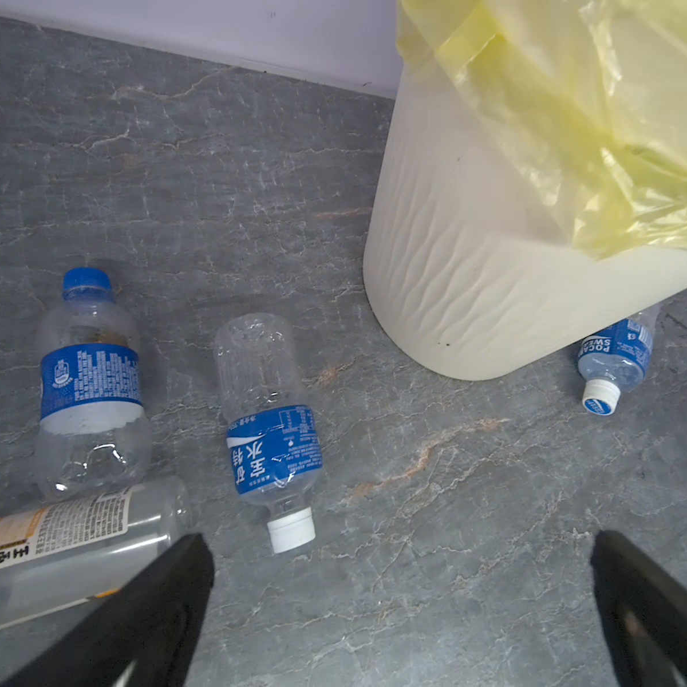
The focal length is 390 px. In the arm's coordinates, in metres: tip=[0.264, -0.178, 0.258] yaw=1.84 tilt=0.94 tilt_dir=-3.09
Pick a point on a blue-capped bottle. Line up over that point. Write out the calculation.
Blue-capped bottle: pixel (89, 381)
Spot straight below the gripper: (308, 543)
Offset right in the image ~ -0.153 m
Offset up in the image ~ 0.094 m
Image right, in the arm's axes = (cos(yaw), sin(yaw)) = (cos(1.84), sin(1.84)) = (-0.266, 0.964)
Image up, in the arm's axes = (-sin(yaw), cos(yaw)) = (-0.964, -0.266)
Move = offset right * image right + offset up * image up = -0.153 * (-0.266, 0.964) + 0.094 * (-0.964, -0.266) = (-0.050, -0.172) m
Goal = tip + move = (0.264, -0.178) + (-0.050, -0.172) = (0.214, -0.350) m
Length of the move = sqrt((-0.050)**2 + (-0.172)**2) = 0.179 m
Lined up before the move (within 0.02 m)? 0.179 >= 0.02, so no
